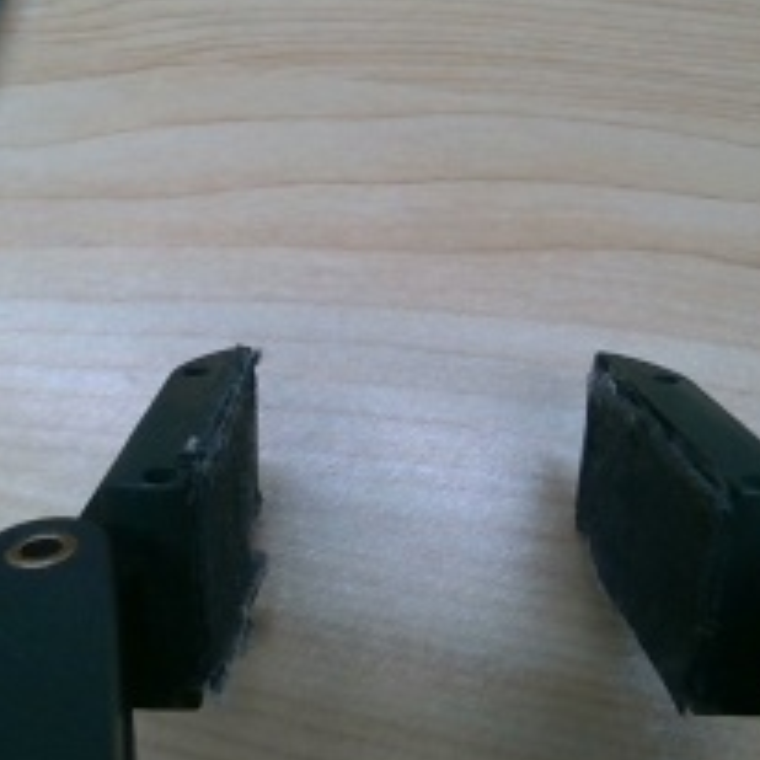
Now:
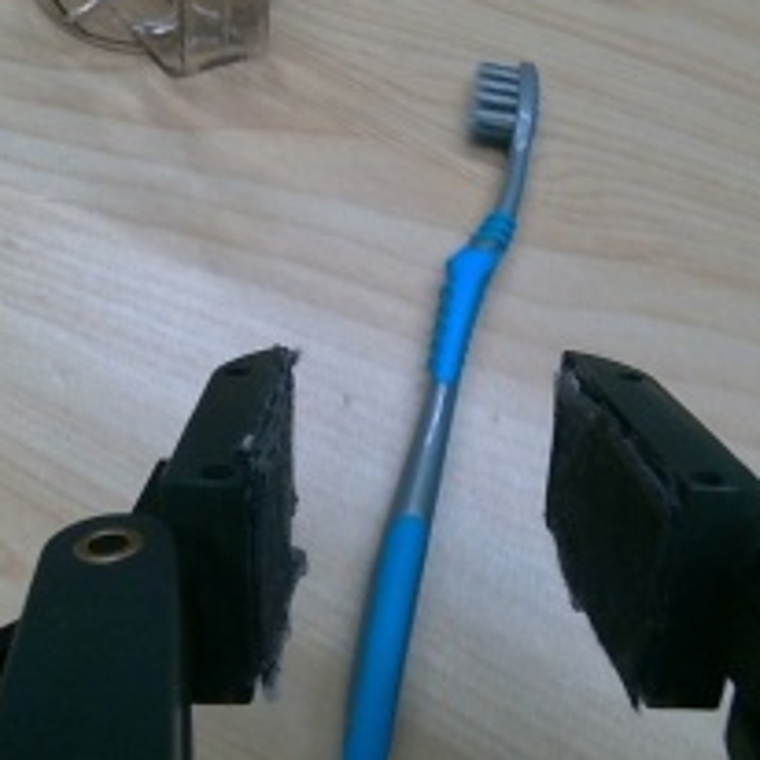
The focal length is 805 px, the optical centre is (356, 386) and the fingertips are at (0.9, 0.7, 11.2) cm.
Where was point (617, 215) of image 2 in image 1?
[139, 21]
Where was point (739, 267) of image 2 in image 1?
[308, 40]
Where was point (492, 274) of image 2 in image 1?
out of view
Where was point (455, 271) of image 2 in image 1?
out of view
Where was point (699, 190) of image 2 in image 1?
out of view
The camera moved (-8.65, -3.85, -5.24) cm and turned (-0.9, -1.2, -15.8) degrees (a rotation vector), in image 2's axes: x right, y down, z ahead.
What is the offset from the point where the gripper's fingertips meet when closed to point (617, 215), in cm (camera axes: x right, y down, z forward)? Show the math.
Same point in image 1: (139, 21)
Lens distortion: small
Corrected for the turn = (139, 21) rotated by (0.9, 1.2, 15.8) degrees = (265, -36)
Disparity in x = 265 - 617 = -352 px
Pixels from centre = 265 - 356 = -91 px
Depth = (focal length · move right - pixels from centre · move ahead) / disparity = (805 · (-8.65) - (-91) · (-5.24)) / (-352) = (-6963.25 - 476.84) / (-352) = -7440.09 / (-352) = 21.1 cm
Right of the camera = (x - centre x) · depth / focal length = (617 - 356) · 21.1 / 805 = 6.8 cm
Down from the camera = (y - centre y) · depth / focal length = (215 - 386) · 21.1 / 805 = -4.5 cm
From the fingertips = (right, down, depth) - fingertips = (6.8, -4.5, 21.1) - (0.9, 0.7, 11.2) = (5.9, -5.2, 9.9) cm
Between the fingers? no
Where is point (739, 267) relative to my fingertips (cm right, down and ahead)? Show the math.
Same point in image 1: (308, 40)
Lens distortion: small
Corrected for the turn = (308, 40) rotated by (0.9, 1.2, 15.8) degrees = (423, 27)
Disparity in x = 423 - 739 = -316 px
Pixels from centre = 423 - 356 = 67 px
Depth = (focal length · move right - pixels from centre · move ahead) / disparity = (805 · (-8.65) - 67 · (-5.24)) / (-316) = (-6963.25 - (-351.08)) / (-316) = -6612.17 / (-316) = 20.9 cm
Right of the camera = (x - centre x) · depth / focal length = (739 - 356) · 20.9 / 805 = 9.9 cm
Down from the camera = (y - centre y) · depth / focal length = (267 - 386) · 20.9 / 805 = -3.1 cm
From the fingertips = (right, down, depth) - fingertips = (9.9, -3.1, 20.9) - (0.9, 0.7, 11.2) = (9.0, -3.8, 9.7) cm
Between the fingers? no
